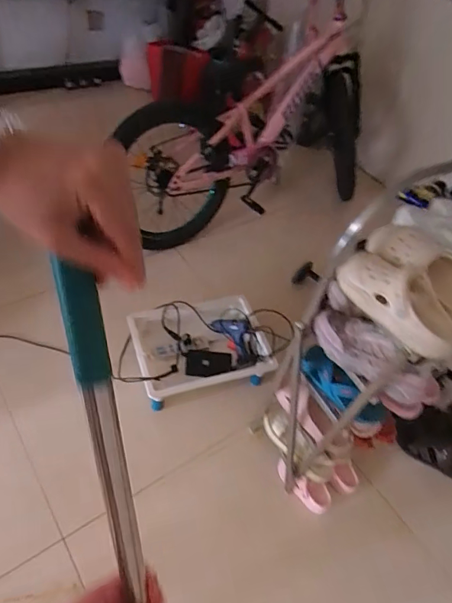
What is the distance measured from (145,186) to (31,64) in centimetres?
134.8

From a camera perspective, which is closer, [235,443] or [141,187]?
[235,443]

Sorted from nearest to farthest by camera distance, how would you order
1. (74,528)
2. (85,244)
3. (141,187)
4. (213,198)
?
(85,244), (74,528), (141,187), (213,198)

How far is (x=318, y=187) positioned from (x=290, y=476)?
1.238 m

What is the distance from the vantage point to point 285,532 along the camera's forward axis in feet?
3.803

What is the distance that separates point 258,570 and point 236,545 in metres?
0.083

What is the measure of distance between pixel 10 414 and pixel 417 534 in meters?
1.203

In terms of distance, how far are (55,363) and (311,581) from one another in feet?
3.201

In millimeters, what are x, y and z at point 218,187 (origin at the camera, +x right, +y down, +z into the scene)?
(-29, -435, 1633)

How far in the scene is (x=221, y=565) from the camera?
1.093 m

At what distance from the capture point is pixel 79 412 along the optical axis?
1247 mm

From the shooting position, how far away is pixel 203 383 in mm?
1233

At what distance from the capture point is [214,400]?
49.44 inches

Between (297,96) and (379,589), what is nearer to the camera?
(379,589)

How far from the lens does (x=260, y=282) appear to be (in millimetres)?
1860

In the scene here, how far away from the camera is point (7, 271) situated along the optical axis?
4.770ft

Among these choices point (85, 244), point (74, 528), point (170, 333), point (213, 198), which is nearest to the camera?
point (85, 244)

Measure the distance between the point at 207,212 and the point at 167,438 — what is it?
0.910 m

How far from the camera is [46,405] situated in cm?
124.3

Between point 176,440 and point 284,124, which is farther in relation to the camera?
point 284,124

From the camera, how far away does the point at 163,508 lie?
1128mm

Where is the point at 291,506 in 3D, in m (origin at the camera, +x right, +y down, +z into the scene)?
(0.188, 0.591, 1.194)

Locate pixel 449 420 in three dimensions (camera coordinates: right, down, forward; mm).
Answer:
(704, 376, 1326)
